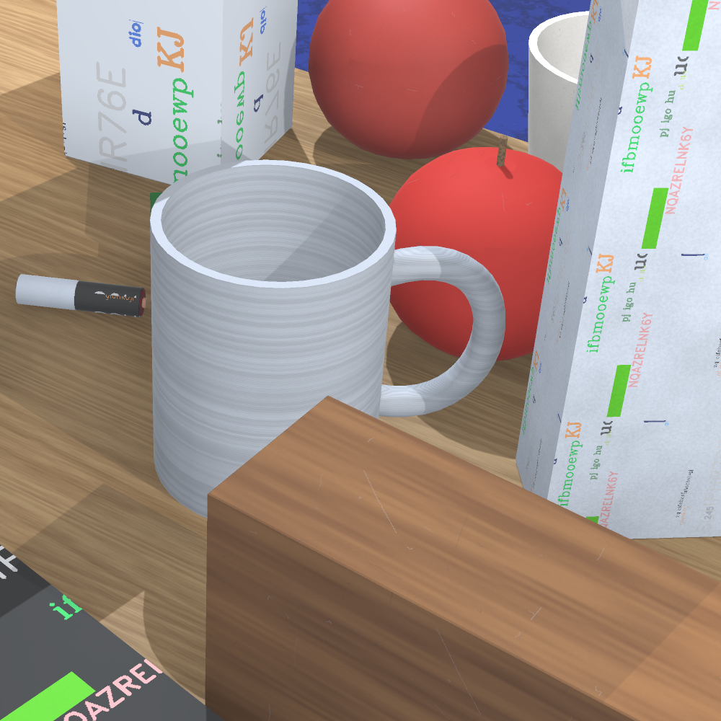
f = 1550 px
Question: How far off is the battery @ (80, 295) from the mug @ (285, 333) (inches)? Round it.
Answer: ~6 inches.

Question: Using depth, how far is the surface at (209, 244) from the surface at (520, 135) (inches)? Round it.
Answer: ~65 inches.

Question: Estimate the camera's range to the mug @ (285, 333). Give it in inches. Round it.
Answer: ~16 inches.

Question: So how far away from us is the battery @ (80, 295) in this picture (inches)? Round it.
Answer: ~21 inches.

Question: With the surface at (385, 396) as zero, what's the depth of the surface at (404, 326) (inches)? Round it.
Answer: ~3 inches.

